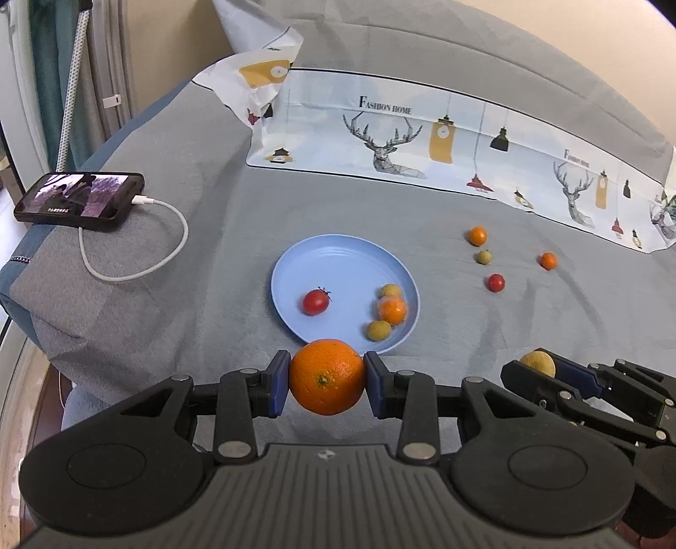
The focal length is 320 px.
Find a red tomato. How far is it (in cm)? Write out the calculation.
Position in the image: (315, 302)
Edges: (302, 306), (329, 296)
Span in the image = √((329 − 302)² + (306 − 296)²) = 29 px
True span ≈ 3.5 cm
Distance = focal length × true span ÷ span in the image = 320 × 3.5 ÷ 29 = 38.6 cm
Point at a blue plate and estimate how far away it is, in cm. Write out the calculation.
Position in the image: (353, 267)
Edges: (272, 276), (419, 309)
Span in the image = √((419 − 272)² + (309 − 276)²) = 151 px
True span ≈ 19.6 cm
Distance = focal length × true span ÷ span in the image = 320 × 19.6 ÷ 151 = 41.5 cm
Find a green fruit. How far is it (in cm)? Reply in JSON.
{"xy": [379, 330], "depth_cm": 37.5}
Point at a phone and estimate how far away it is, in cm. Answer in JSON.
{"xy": [95, 201], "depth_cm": 23.1}
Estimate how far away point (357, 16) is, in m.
0.500
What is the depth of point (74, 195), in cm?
22.9
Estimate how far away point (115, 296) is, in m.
0.213
